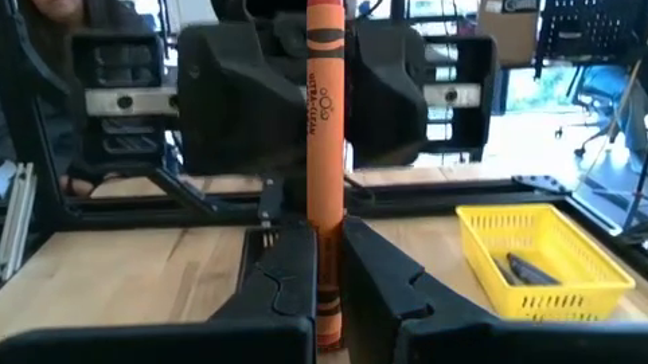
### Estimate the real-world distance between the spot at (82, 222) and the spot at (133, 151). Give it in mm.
Best guess: 502 millimeters.

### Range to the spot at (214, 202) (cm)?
I'd estimate 62.5 centimeters.

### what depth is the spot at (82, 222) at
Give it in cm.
Roughly 60.1 centimeters from the viewpoint.

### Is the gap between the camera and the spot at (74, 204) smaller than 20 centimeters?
no

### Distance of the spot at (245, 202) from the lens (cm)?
It's about 64.9 centimeters away.

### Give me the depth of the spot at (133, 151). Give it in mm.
179 millimeters from the camera.

